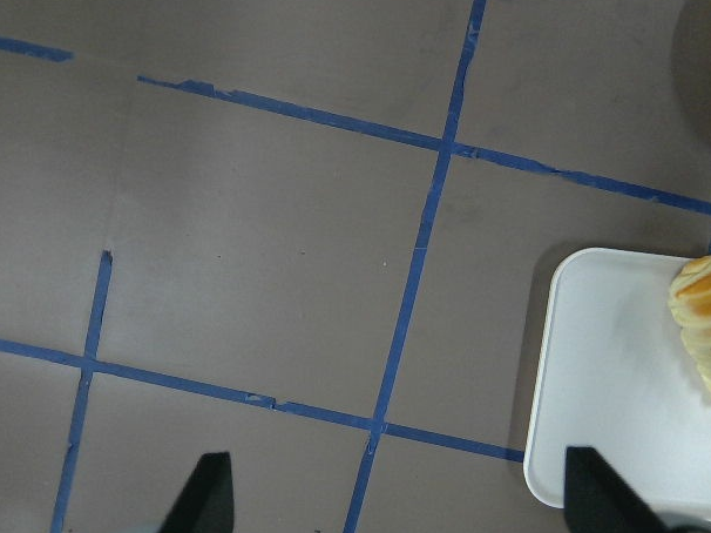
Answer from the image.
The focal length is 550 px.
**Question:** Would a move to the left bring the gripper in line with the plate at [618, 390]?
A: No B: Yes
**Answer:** A

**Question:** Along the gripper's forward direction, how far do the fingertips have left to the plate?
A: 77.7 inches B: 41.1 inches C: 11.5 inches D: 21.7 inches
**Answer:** C

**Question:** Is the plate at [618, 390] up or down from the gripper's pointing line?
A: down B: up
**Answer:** A

